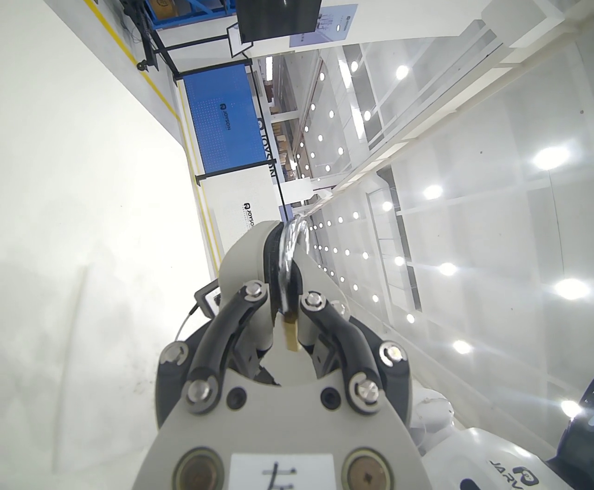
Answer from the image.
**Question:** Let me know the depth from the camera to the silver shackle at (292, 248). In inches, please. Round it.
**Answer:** 5 inches

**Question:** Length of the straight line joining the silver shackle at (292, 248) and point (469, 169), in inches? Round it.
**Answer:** 176 inches

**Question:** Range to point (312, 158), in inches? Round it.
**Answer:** 294 inches

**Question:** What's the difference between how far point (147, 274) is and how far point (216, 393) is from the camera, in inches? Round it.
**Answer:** 12 inches

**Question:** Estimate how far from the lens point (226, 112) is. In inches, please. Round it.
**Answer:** 97 inches

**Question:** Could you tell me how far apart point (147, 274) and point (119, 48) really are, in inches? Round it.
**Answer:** 90 inches

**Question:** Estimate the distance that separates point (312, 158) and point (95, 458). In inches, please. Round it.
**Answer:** 314 inches

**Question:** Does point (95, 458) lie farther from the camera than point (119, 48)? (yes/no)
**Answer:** No

